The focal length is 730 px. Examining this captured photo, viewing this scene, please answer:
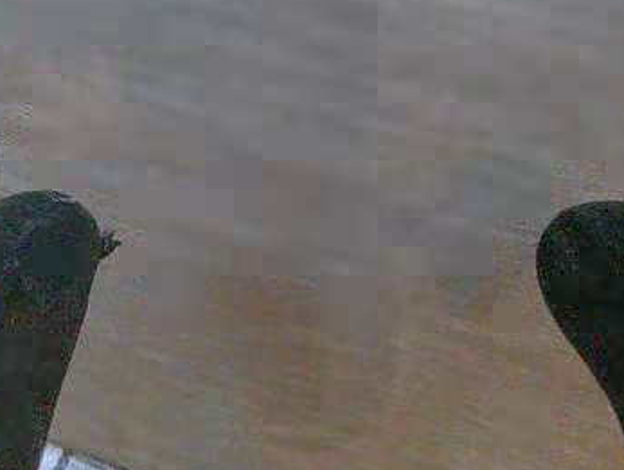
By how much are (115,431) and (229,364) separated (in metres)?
0.071

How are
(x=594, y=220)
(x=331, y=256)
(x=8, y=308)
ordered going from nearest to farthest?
(x=8, y=308) → (x=594, y=220) → (x=331, y=256)

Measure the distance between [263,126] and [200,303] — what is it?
2.38 inches

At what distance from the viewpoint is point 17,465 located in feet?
0.242

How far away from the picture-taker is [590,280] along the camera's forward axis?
96 mm

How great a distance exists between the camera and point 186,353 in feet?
0.674

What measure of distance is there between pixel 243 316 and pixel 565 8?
0.352ft

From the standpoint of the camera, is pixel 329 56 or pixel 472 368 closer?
pixel 329 56

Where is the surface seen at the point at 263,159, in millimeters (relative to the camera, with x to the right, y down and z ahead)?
(-10, -16, 152)

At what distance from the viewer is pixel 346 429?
207 mm

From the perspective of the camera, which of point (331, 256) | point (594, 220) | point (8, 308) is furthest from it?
point (331, 256)

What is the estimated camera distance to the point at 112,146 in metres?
0.161

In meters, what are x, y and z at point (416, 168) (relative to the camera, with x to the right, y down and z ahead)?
(0.020, -0.013, 0.143)

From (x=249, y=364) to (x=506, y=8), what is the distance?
0.119m

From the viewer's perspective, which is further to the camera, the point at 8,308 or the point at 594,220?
the point at 594,220

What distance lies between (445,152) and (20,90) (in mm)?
94

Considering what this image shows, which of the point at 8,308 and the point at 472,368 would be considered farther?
the point at 472,368

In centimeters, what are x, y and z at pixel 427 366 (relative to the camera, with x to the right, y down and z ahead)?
(2.7, 3.1, 18.1)

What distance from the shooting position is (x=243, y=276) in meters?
0.177

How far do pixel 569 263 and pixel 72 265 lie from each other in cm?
6.5

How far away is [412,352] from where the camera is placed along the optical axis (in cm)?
17.9

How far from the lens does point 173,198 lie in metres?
0.166

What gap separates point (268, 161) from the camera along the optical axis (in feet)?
0.498
